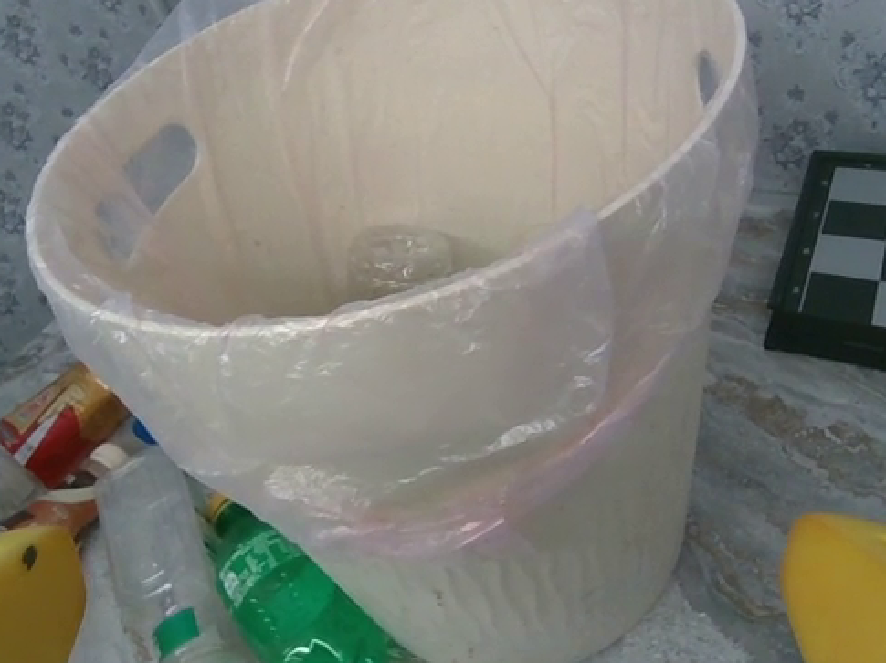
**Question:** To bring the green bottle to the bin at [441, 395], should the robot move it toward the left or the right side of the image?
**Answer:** right

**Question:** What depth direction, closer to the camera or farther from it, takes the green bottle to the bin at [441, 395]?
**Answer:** closer

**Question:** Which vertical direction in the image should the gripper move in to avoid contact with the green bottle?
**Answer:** up

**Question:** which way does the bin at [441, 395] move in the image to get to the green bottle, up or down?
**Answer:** down

